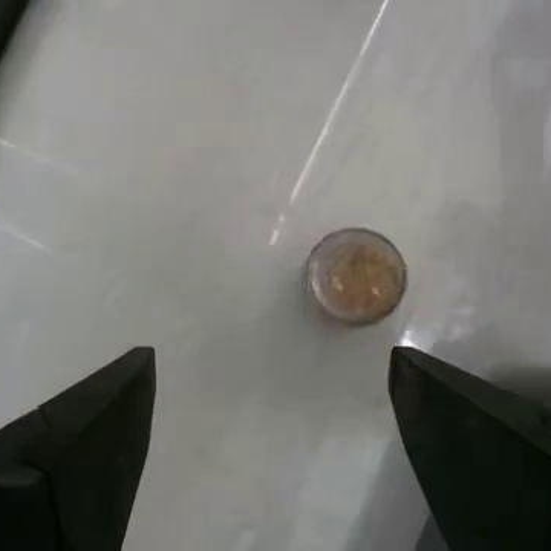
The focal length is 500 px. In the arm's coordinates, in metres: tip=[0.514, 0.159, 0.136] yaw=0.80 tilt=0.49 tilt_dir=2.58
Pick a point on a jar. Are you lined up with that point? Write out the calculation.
Jar: pixel (357, 276)
Where the gripper would land: (282, 356)
Error right in the picture ≈ 0.029 m
Error up in the picture ≈ 0.031 m
Picture right, in the arm's axes = (cos(yaw), sin(yaw)) = (cos(0.80), sin(0.80)) = (0.697, 0.717)
Picture up, in the arm's axes = (-sin(yaw), cos(yaw)) = (-0.717, 0.697)
Move = error right × picture right + error up × picture up = 0.029 × (0.697, 0.717) + 0.031 × (-0.717, 0.697) = (-0.002, 0.042) m
New position = tip + move = (0.514, 0.159) + (-0.002, 0.042) = (0.512, 0.201) m
Distance to move = √((-0.002)² + 0.042²) = 0.042 m
Lined up (within 0.02 m)? 0.042 ≥ 0.02, so no
